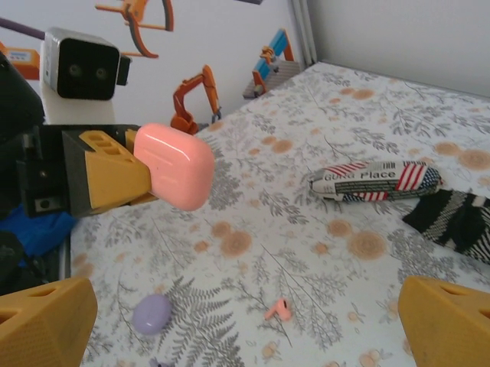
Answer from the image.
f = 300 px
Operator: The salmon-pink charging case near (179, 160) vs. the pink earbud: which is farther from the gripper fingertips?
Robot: The pink earbud.
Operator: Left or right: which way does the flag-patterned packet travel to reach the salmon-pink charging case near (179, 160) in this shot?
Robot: Left.
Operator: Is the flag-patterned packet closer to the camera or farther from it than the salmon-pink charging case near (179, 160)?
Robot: Farther.
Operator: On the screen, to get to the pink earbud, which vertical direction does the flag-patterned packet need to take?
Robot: Down.
